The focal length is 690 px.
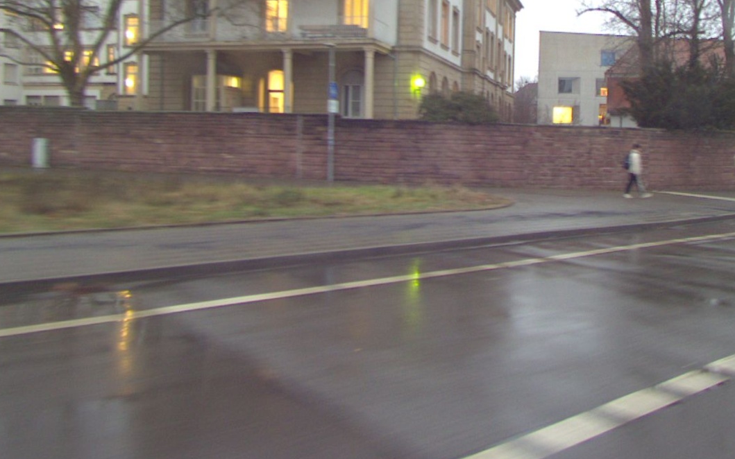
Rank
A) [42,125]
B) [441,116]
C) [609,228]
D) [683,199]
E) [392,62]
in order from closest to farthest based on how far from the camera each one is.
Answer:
[609,228] → [683,199] → [441,116] → [42,125] → [392,62]

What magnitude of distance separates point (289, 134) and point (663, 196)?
509 inches

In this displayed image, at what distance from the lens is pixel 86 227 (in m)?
11.0

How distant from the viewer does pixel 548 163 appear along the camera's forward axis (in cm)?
2430

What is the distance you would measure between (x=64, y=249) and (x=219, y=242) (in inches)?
78.8

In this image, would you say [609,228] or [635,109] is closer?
[609,228]

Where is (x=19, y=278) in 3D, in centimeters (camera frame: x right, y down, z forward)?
(-371, 48, 784)

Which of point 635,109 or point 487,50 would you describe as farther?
point 487,50

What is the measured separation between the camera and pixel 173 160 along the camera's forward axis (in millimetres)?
25967

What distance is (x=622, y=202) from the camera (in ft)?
61.5

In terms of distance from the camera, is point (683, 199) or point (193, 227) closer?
point (193, 227)

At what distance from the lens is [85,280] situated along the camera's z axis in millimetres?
8163

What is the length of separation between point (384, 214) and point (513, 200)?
5335 millimetres

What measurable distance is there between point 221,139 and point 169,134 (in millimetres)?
2157

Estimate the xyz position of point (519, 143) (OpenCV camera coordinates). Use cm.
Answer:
(544, -291, 2403)

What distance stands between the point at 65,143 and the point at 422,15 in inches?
718

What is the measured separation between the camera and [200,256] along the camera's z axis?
9.25 meters

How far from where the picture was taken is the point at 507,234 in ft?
39.9

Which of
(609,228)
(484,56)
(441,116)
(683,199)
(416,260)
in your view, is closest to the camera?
(416,260)

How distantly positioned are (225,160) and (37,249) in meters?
16.1

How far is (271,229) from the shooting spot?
37.8ft

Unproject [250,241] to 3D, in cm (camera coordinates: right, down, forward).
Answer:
(-172, 16, 1050)

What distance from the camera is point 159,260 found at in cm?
889
